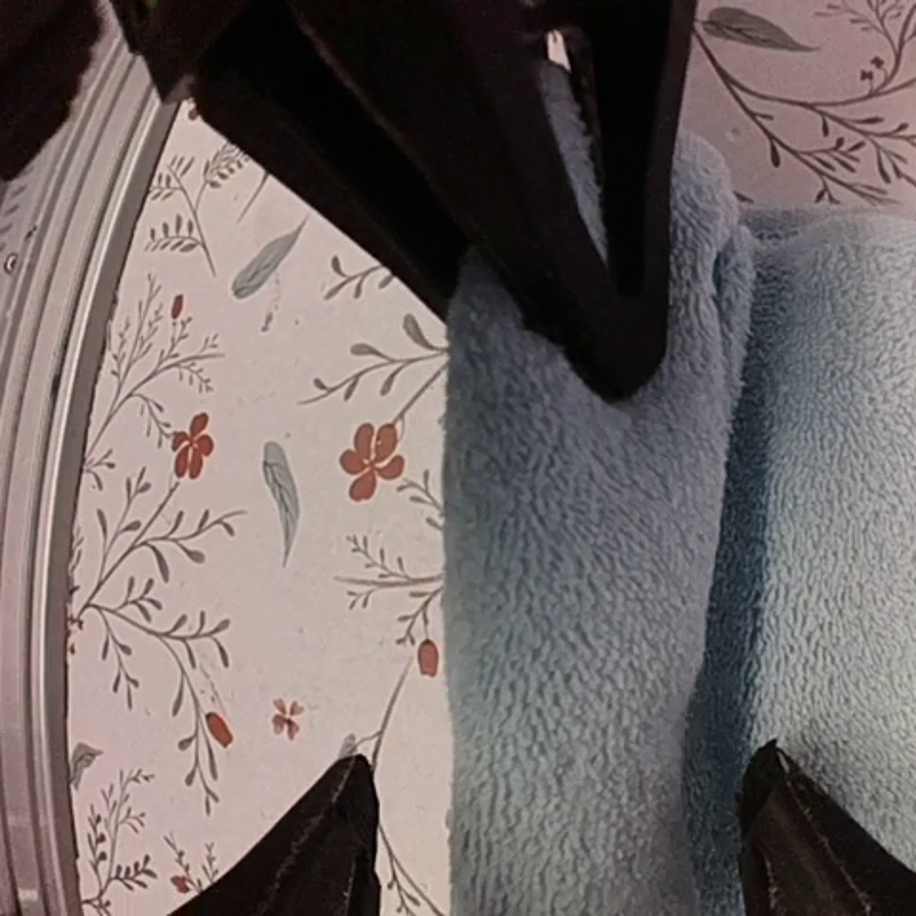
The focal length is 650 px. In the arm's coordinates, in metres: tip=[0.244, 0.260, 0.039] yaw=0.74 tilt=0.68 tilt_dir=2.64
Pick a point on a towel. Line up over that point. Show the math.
Towel: at (855, 539)
Spot straight below the gripper: (559, 786)
Offset right in the image ≈ 0.051 m
Offset up in the image ≈ 0.038 m
Image right, in the arm's axes = (cos(yaw), sin(yaw)) = (cos(0.74), sin(0.74)) = (0.738, 0.674)
Image up, in the arm's axes = (-sin(yaw), cos(yaw)) = (-0.674, 0.738)
Move = offset right * image right + offset up * image up = 0.051 * (0.738, 0.674) + 0.038 * (-0.674, 0.738) = (0.012, 0.062) m
Goal = tip + move = (0.244, 0.260) + (0.012, 0.062) = (0.256, 0.322) m
Distance to move = sqrt(0.012^2 + 0.062^2) = 0.063 m
Lined up already (within 0.02 m)? 0.063 >= 0.02, so no
